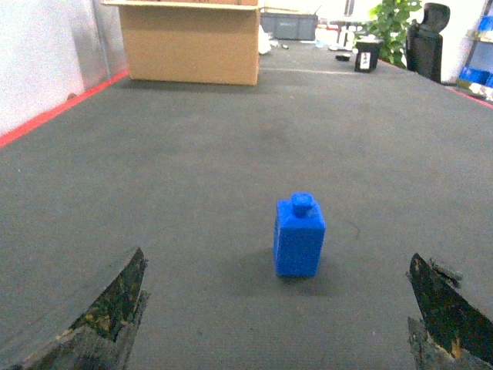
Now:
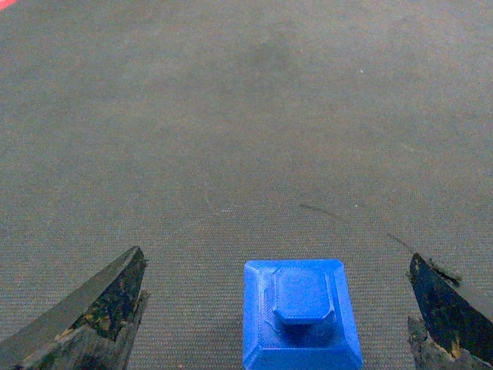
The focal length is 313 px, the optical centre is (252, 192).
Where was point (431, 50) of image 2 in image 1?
[375, 138]
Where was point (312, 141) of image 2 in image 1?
[302, 179]
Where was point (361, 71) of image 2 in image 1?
[331, 146]
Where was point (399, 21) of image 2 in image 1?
[356, 122]
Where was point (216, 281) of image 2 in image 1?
[254, 233]
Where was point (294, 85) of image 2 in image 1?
[289, 152]
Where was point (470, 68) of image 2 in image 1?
[397, 149]
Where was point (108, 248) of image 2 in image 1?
[192, 219]
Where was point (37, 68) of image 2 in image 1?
[120, 135]
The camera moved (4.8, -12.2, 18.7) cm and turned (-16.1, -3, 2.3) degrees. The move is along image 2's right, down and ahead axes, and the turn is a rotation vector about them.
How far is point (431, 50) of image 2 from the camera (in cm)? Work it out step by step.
In image 1: (375, 138)
Lens distortion: small
With the camera's turn undone = (375, 138) rotated by (16.1, 3, -2.3) degrees = (403, 31)
Disparity in x = 403 − 431 = -28 px
Pixels from centre = 403 − 252 = 151 px
Depth = (focal length × move right − pixels from centre × move ahead) / disparity = (313 × 4.8 − 151 × 18.7) / (-28) = (1502.4 − 2823.7) / (-28) = -1321.3 / (-28) = 47.2 cm
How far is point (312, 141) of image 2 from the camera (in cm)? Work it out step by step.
In image 1: (302, 179)
Lens distortion: small
With the camera's turn undone = (302, 179) rotated by (16.1, 3, -2.3) degrees = (320, 84)
Disparity in y = 84 − 141 = -57 px
Pixels from centre = 84 − 192 = -108 px
Depth = (focal length × move down − pixels from centre × move ahead) / disparity = (313 × (-12.2) − (-108) × 18.7) / (-57) = (-3818.6 − (-2019.6)) / (-57) = -1799 / (-57) = 31.6 cm
